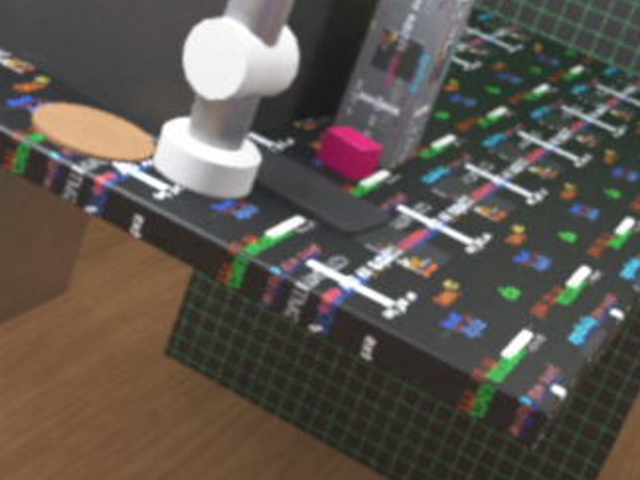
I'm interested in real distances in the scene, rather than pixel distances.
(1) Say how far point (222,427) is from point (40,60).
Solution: about 1.20 m
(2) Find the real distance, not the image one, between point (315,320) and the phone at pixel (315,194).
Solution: about 0.17 m
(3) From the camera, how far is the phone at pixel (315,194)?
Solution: about 1.18 m
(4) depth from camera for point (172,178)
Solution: about 1.11 m
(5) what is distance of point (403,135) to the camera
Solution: about 1.31 m
